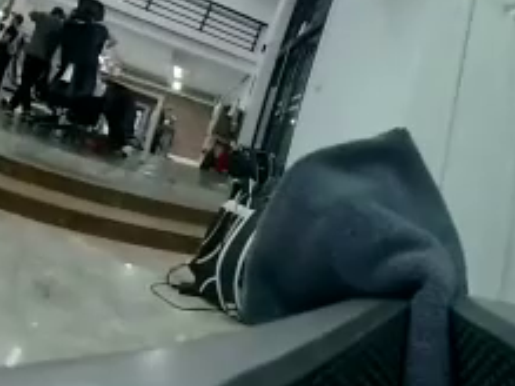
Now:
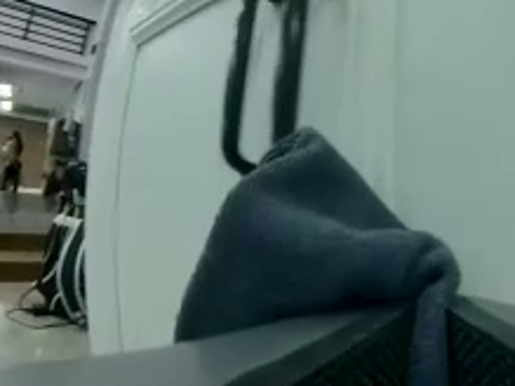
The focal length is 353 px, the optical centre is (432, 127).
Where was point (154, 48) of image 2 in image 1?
out of view
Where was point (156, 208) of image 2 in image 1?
out of view
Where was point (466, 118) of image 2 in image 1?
out of view
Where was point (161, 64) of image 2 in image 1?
out of view
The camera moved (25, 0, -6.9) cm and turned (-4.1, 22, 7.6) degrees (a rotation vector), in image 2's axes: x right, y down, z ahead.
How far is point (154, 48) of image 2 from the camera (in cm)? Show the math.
In image 1: out of view, so can't triangulate
Depth by eye ~ 25.5 cm
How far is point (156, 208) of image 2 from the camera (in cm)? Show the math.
In image 1: out of view, so can't triangulate
Depth by eye ~ 21.0 cm
